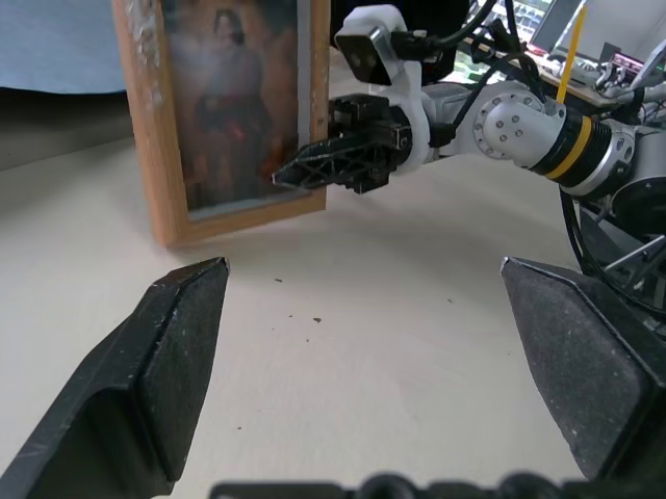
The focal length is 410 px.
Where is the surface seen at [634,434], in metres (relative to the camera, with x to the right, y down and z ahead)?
(0.046, 0.028, 0.061)

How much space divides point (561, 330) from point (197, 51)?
22.3 cm

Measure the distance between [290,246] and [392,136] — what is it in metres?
0.103

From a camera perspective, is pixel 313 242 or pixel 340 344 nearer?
pixel 340 344

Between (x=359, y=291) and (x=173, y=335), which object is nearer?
(x=173, y=335)

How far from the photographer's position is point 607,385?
6.6cm

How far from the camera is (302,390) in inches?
8.19

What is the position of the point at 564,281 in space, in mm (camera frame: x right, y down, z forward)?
(45, 6, 80)

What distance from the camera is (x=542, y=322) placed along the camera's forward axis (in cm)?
8.6

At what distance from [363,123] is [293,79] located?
56 millimetres

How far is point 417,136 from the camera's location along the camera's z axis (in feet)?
0.959

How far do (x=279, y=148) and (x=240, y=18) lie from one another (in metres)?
0.078

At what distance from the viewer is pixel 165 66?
0.697ft

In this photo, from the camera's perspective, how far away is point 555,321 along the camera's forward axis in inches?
3.21

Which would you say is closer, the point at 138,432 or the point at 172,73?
the point at 138,432

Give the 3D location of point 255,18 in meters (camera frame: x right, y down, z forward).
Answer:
(-0.044, -0.133, 0.232)

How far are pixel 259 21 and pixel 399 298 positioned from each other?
19.4cm

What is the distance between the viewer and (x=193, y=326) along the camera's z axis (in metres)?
0.080

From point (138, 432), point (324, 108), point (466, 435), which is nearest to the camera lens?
point (138, 432)

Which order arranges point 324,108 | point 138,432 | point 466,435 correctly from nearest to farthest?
point 138,432
point 466,435
point 324,108

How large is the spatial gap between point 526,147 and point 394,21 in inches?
5.47

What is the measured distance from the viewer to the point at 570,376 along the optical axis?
0.248ft

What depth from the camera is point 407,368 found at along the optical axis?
0.237 metres
